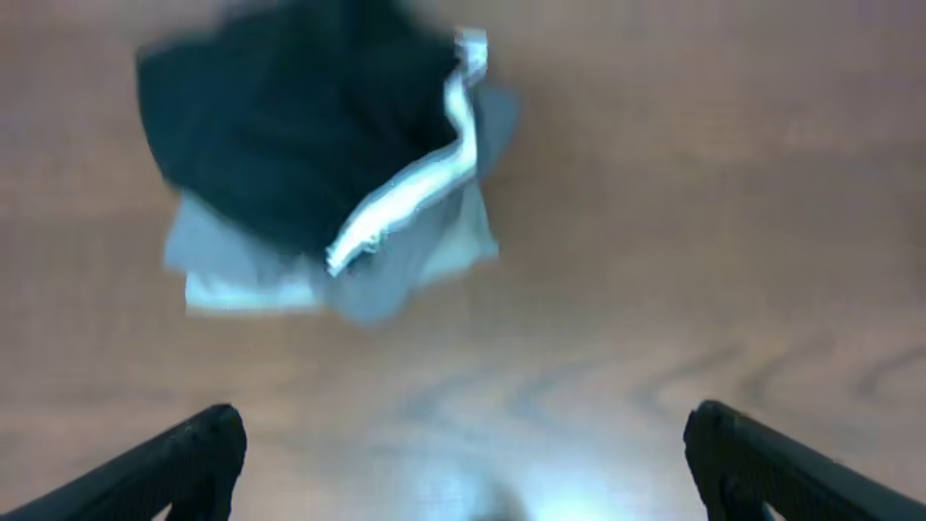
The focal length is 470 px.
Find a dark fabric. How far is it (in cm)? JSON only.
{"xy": [291, 102], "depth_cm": 29.5}
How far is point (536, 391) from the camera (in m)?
0.429
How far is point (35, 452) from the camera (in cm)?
45.1
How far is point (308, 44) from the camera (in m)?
0.309
